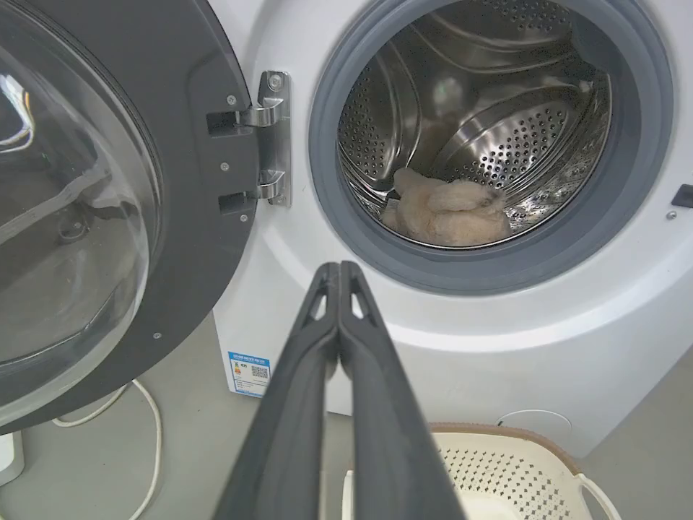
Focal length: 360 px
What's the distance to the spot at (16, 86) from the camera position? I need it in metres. The camera is 0.176 m from the spot at (16, 86).
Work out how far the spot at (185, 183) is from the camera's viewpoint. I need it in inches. I'd estimate 11.8 in.
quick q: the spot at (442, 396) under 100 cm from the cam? yes
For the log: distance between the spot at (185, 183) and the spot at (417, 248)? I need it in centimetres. ~31.2 cm
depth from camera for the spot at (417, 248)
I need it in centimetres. Approximately 49.7 cm.
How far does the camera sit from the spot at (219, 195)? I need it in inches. The camera is 12.8 in from the spot at (219, 195).
